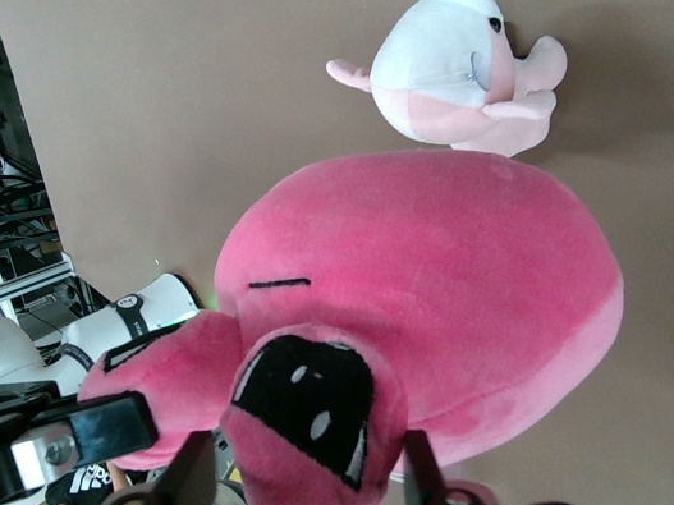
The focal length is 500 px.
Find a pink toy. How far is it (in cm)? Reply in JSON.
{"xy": [431, 290], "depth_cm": 17.1}
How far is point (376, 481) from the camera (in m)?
0.147
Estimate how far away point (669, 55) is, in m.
0.375
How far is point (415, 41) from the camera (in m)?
0.327
